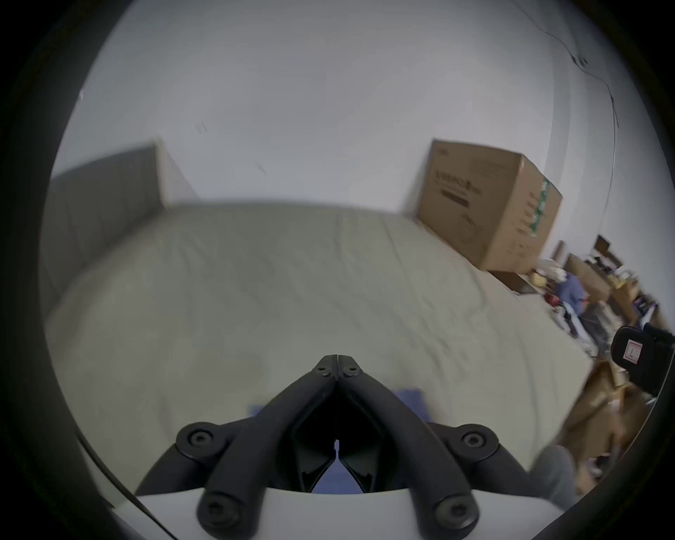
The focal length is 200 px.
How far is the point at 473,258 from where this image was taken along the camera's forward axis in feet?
2.391

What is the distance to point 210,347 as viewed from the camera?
0.275 m

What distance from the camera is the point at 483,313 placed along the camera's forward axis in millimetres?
448

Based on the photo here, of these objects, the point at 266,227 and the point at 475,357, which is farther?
the point at 266,227

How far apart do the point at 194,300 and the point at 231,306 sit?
90 mm

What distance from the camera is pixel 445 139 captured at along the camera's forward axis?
0.917 m

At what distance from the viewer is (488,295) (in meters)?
0.529

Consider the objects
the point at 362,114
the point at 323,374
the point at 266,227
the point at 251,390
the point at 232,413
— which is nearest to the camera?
the point at 323,374

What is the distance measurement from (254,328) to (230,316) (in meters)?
0.058

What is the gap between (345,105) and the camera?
2.510 ft

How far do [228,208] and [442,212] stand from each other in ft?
3.560

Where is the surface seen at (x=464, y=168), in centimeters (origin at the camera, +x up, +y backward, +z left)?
(48.2, -73.6, -59.4)

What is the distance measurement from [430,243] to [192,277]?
88.1 cm

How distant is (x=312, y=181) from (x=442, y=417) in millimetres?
1058

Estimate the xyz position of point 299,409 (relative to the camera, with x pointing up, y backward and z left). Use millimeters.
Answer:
(-52, -62, 15)

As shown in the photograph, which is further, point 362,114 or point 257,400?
point 362,114

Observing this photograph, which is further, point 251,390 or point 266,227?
point 266,227

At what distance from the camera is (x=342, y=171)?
3.171ft

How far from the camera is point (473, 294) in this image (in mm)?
521

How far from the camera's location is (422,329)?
15.00 inches

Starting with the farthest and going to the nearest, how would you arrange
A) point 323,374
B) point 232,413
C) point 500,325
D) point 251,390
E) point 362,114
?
1. point 362,114
2. point 500,325
3. point 251,390
4. point 232,413
5. point 323,374

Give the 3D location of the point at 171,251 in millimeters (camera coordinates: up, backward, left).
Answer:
(58, -480, 521)

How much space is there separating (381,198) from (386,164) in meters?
0.206
